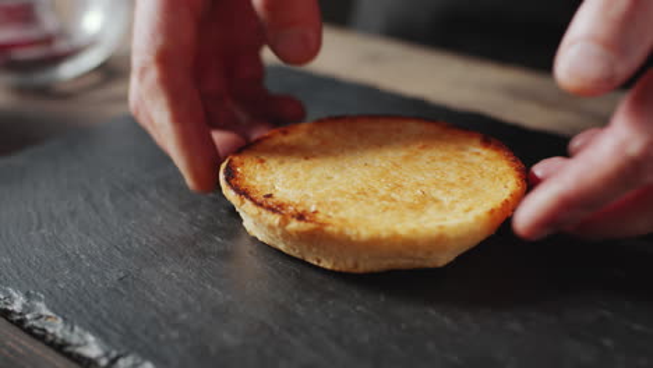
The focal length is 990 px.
what length is the round bread bun
(Unit: centimetres) Leave out the unit.

9.8

